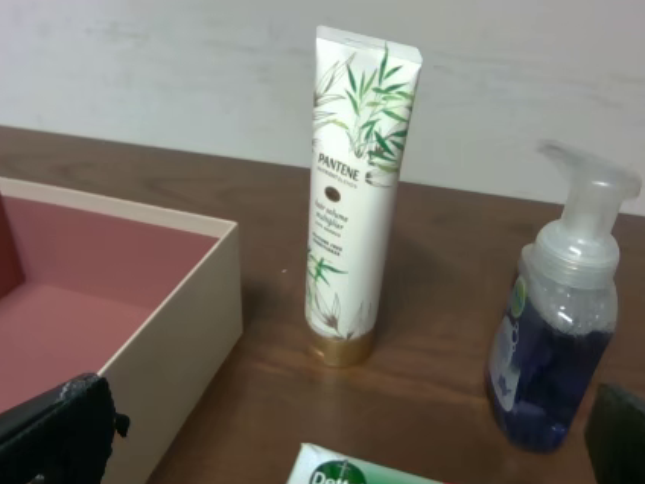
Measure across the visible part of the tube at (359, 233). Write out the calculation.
Actual span ≈ 20.5 cm
Edge pixels: (353, 362), (369, 36)
Span in the image = √((369 − 353)² + (362 − 36)²) = 326 px
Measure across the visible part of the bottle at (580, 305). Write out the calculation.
Actual span ≈ 5.4 cm
Edge pixels: (513, 289), (617, 314)
Span in the image = √((617 − 513)² + (314 − 289)²) = 107 px
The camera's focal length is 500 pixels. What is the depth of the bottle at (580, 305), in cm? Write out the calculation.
Depth = focal length × actual span / span in the image = 500 × 5.4 / 107 = 25.2 cm
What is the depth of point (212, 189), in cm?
56.3
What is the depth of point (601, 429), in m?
0.09
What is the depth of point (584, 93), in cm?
52.7
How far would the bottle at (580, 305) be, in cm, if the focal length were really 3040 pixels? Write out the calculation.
Depth = focal length × actual span / span in the image = 3040 × 5.4 / 107 = 153.4 cm
